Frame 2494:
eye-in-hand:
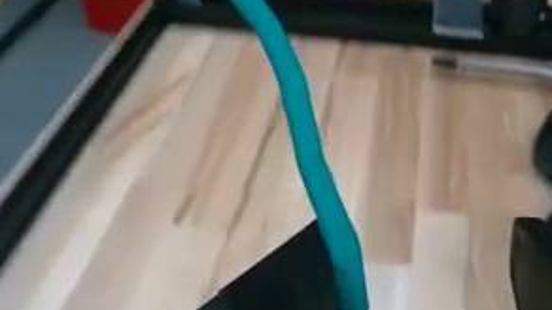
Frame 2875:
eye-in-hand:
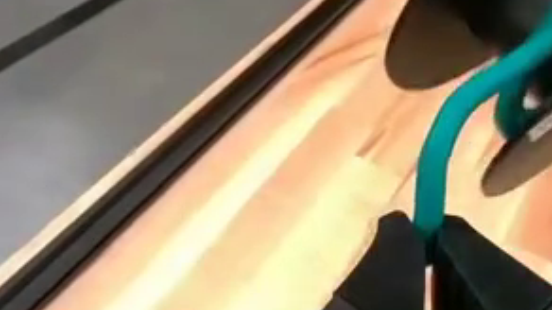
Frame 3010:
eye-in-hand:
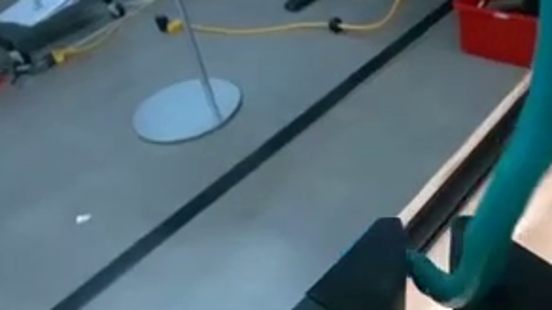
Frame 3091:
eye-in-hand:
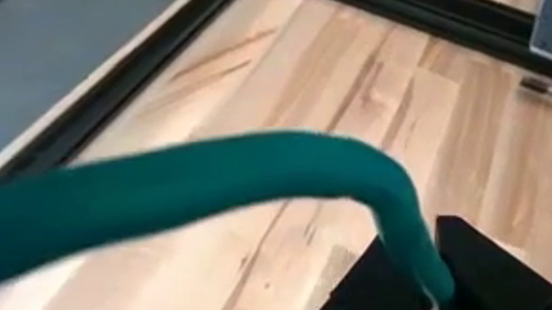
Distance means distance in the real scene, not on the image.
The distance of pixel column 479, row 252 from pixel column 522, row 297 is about 15 millimetres.
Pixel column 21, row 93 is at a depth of 1623 millimetres.
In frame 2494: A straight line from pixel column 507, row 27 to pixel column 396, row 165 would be 209 millimetres long.
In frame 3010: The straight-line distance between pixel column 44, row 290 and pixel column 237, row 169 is 630 millimetres.
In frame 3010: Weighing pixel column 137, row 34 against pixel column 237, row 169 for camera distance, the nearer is pixel column 237, row 169.
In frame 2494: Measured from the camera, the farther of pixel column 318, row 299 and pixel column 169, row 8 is pixel column 169, row 8.
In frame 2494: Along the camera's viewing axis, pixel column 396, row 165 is 489 millimetres out.
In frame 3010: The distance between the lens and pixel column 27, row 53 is 2857 millimetres.
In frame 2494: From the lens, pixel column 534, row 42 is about 576 millimetres away.
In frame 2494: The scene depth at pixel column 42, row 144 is 509 millimetres.
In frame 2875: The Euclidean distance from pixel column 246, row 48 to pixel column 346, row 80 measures 1327 millimetres.
